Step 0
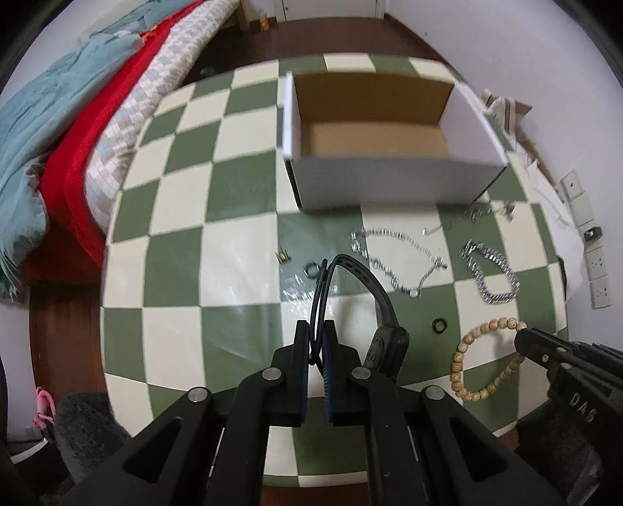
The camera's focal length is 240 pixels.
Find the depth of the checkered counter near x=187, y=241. Around 21.5 cm.
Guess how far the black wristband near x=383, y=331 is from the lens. That's 12.1 cm.
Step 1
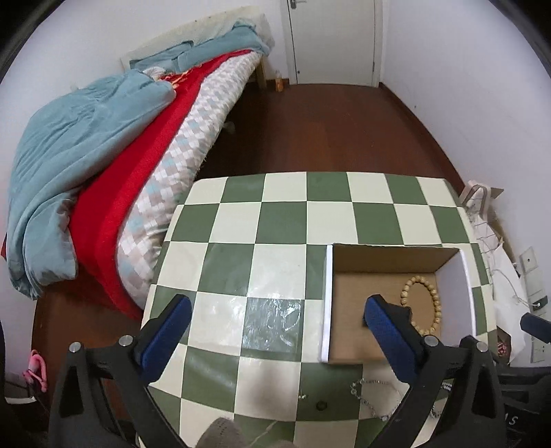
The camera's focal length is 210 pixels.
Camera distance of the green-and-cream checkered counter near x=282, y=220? Its depth is about 33.0 cm.
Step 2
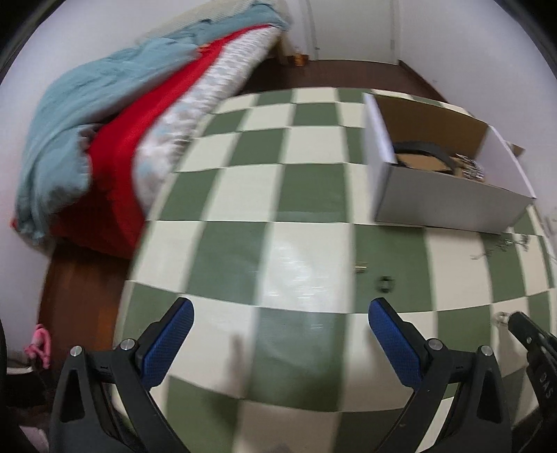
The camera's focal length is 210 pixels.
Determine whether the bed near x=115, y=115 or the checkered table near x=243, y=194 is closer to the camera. the checkered table
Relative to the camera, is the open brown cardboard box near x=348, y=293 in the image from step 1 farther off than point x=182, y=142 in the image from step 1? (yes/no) no
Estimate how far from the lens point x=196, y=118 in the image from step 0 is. Approximately 26.8 cm.
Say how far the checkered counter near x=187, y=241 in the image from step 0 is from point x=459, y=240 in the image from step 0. About 26.6 cm apart.
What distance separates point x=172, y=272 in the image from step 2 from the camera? 19.9 cm or so.
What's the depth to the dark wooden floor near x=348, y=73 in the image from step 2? It's 134.7 cm away.
